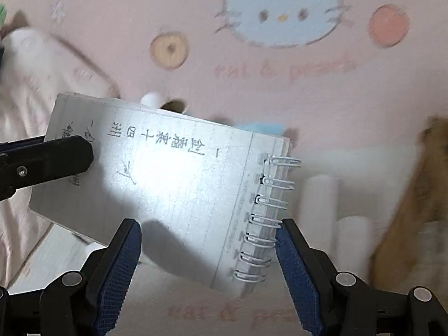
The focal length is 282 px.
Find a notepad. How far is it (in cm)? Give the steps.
Pixel: (176, 188)
Endpoints: (143, 253), (182, 114)
Size in pixels = √((182 − 143)² + (253 − 114)²) = 144 px
Real size ≈ 7.0 cm
Distance from the camera = focal length × real size / size in pixels = 282 × 7.0 / 144 = 13.7 cm
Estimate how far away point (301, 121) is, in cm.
40.2
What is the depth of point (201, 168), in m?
0.127
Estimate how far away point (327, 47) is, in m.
0.356
